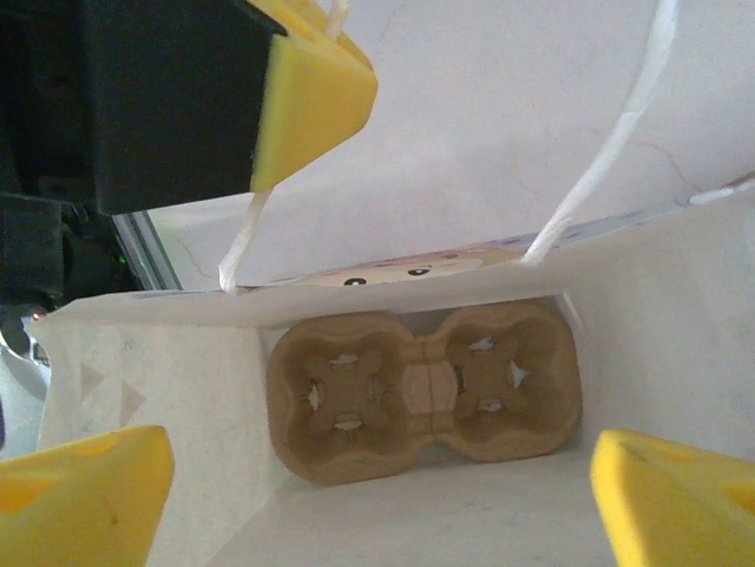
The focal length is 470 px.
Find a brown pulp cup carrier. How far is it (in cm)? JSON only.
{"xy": [362, 390], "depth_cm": 34.2}
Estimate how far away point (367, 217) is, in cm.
39.7
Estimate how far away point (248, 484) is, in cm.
26.5
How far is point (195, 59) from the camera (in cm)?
8.5
